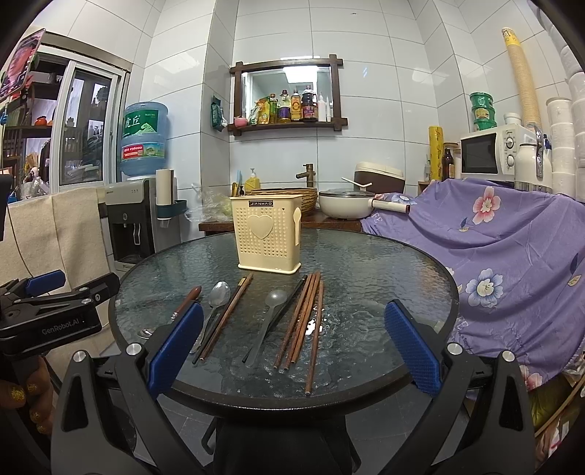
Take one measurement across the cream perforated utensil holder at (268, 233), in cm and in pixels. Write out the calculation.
Real size: about 15.9 cm
Edges: (265, 195), (267, 271)
Size in the image = sqrt((267 - 265)^2 + (271 - 195)^2) = 76 px
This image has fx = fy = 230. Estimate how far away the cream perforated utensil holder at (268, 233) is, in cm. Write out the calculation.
Distance from the camera = focal length * real size / size in the image = 230 * 15.9 / 76 = 48.1 cm
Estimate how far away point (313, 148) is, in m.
1.37
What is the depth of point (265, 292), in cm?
38.5
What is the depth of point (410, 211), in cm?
88.3
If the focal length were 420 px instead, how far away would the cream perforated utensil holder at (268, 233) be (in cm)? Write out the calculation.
Distance from the camera = focal length * real size / size in the image = 420 * 15.9 / 76 = 87.9 cm
